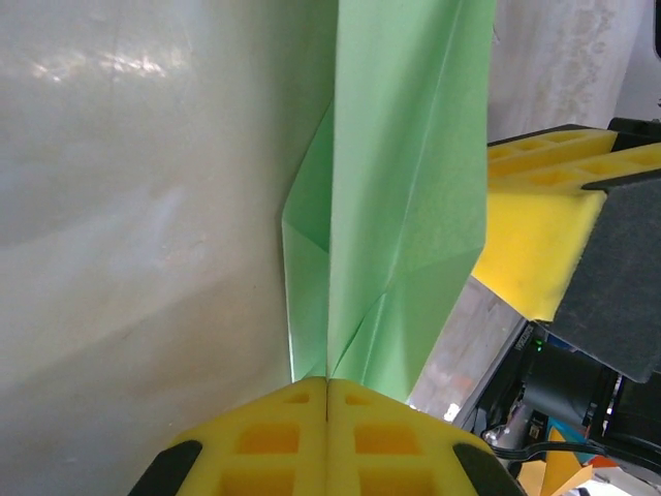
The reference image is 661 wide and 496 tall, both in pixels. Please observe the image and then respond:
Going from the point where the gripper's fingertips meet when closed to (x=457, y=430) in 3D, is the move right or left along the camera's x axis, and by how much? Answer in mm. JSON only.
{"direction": "right", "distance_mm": 22}

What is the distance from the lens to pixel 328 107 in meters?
0.083

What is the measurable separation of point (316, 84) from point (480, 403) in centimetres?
30.6

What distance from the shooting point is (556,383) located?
0.347m

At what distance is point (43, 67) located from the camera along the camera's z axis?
0.045 meters

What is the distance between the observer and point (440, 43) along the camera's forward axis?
0.319 feet

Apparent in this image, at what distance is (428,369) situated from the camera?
0.605 feet

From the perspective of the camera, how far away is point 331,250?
91 mm

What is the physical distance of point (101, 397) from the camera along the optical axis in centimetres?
6.2

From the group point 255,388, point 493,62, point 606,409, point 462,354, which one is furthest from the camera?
point 606,409

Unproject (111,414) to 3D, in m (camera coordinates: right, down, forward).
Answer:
(-0.034, 0.026, 0.064)

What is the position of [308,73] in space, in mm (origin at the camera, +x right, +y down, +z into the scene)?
(-3, -33, 76)

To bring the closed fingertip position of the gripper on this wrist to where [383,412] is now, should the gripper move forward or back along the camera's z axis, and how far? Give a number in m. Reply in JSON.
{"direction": "back", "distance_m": 0.020}

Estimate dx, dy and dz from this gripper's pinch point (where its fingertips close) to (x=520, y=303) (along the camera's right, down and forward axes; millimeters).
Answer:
(48, -21, 7)

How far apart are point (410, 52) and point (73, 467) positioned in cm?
10.1

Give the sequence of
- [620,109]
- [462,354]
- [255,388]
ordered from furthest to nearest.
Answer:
[620,109]
[462,354]
[255,388]

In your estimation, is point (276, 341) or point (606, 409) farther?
point (606, 409)

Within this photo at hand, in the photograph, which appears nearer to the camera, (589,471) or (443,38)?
(443,38)

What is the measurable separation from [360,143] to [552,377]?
0.350 meters

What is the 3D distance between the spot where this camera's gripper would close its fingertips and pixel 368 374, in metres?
0.031

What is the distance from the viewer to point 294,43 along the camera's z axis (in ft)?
0.235

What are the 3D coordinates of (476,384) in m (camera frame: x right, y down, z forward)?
(0.108, 0.094, 0.286)

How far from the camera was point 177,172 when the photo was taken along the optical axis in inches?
2.40

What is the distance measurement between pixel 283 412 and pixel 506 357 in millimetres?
327

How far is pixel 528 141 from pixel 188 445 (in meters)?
0.134

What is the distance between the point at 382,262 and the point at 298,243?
3.2 cm

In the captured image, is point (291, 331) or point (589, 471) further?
point (589, 471)
